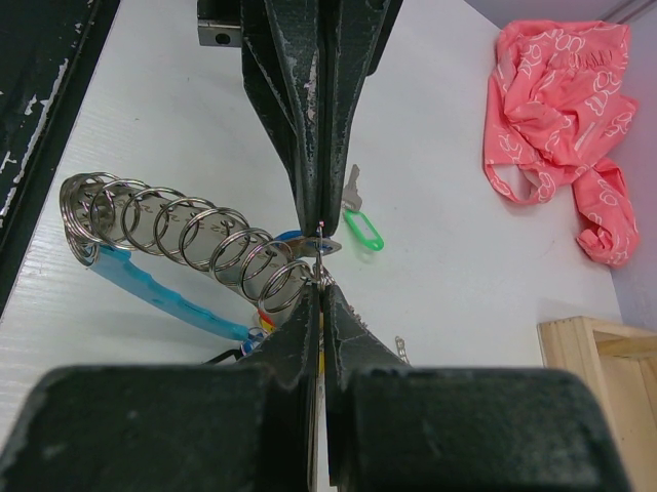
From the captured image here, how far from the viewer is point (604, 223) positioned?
21.71 inches

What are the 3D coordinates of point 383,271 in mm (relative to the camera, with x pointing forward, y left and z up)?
(354, -49, -21)

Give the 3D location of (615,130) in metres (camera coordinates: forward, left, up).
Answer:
(0.607, -0.440, 0.179)

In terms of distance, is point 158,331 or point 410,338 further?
point 410,338

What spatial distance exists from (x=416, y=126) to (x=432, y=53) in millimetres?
144

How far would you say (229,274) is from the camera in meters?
0.131

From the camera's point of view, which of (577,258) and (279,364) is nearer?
(279,364)

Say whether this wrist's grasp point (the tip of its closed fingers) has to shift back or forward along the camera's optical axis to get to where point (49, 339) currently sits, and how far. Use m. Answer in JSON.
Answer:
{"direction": "forward", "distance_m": 0.060}

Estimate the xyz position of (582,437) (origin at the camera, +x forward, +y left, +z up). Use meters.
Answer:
(0.030, -0.019, -0.014)

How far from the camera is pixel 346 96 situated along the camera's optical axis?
0.128m

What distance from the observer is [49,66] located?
253 millimetres

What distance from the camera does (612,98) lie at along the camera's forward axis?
0.548 m

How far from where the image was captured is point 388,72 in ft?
1.496

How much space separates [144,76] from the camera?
289mm

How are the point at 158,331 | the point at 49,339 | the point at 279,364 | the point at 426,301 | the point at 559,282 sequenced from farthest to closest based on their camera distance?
1. the point at 559,282
2. the point at 426,301
3. the point at 158,331
4. the point at 49,339
5. the point at 279,364

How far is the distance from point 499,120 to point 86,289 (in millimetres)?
531

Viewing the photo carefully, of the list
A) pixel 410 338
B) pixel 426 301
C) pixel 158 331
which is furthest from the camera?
pixel 426 301

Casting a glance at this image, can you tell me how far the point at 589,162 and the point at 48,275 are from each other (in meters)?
0.675

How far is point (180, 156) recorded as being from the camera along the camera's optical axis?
284 millimetres

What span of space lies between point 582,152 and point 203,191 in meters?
0.543

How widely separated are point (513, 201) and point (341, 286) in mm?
307

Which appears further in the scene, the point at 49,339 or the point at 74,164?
the point at 74,164

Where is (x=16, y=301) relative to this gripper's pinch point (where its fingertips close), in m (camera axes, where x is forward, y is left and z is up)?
(0.058, 0.161, -0.012)

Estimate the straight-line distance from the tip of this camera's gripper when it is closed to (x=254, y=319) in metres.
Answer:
0.139

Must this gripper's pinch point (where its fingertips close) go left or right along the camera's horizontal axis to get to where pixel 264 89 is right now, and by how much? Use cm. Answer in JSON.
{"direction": "left", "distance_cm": 2.4}

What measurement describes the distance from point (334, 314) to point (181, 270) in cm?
17.8

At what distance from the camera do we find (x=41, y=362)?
0.205 meters
